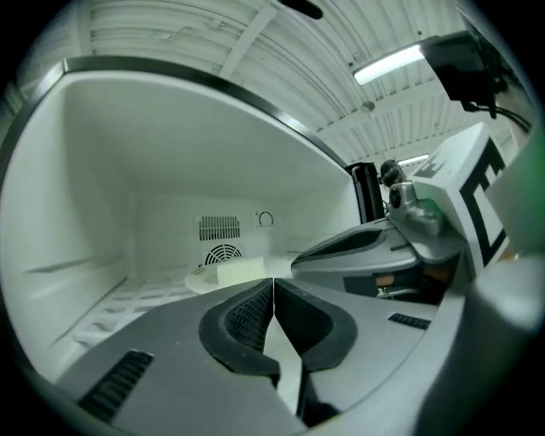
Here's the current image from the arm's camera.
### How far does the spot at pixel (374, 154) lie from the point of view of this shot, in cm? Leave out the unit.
369.8

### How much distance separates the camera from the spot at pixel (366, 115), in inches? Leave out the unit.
75.4

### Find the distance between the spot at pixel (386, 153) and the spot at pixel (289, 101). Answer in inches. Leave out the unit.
154.6

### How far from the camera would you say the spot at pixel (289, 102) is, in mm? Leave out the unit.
1972

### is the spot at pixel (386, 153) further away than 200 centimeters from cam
Yep.

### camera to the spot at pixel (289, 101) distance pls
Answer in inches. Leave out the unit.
77.1

